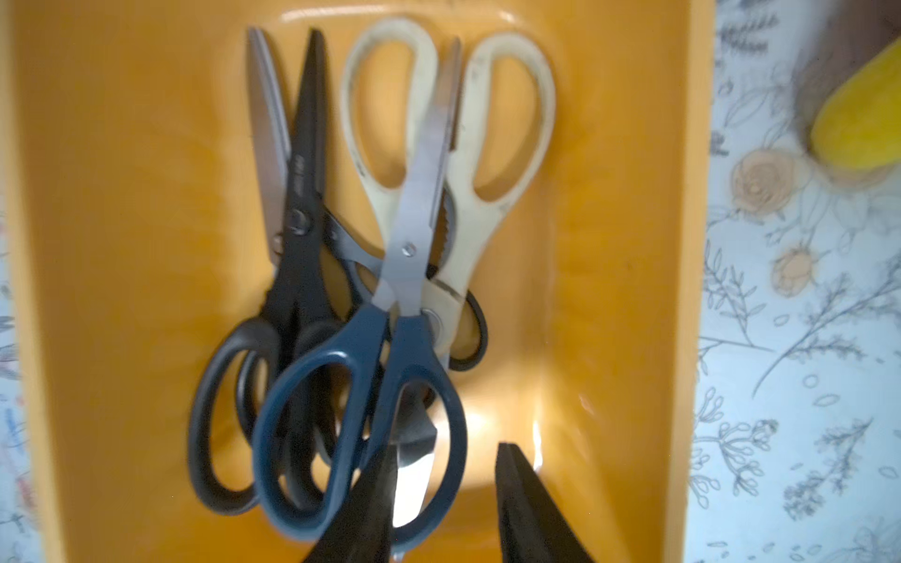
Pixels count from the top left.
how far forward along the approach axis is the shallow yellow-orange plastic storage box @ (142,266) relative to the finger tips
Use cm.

2.7

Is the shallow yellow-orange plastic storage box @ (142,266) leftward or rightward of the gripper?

left

